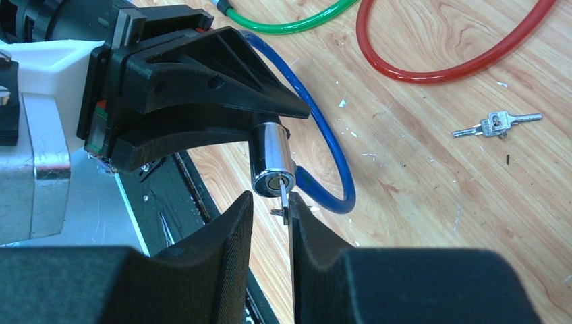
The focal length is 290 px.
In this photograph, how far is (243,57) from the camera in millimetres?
195

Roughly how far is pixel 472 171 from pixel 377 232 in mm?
113

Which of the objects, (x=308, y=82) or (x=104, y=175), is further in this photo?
(x=104, y=175)

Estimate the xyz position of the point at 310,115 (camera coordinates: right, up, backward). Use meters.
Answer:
(0.035, 0.057, -0.372)

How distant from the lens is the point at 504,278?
32mm

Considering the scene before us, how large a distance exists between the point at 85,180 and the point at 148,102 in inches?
21.59

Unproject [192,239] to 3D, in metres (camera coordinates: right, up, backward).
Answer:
(-0.027, -0.023, -0.085)

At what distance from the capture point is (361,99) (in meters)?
0.345

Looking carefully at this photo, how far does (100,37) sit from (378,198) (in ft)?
0.934

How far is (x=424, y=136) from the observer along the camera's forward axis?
1.012ft

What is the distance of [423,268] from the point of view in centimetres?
3.2

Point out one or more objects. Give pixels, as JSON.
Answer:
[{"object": "small silver key", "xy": [284, 196]}]

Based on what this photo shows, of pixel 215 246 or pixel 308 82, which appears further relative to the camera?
pixel 308 82

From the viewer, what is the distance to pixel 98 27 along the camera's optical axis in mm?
138

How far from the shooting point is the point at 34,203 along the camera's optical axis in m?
0.093

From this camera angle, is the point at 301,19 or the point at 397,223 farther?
the point at 301,19

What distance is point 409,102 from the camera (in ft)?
1.051

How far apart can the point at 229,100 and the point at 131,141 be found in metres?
0.056
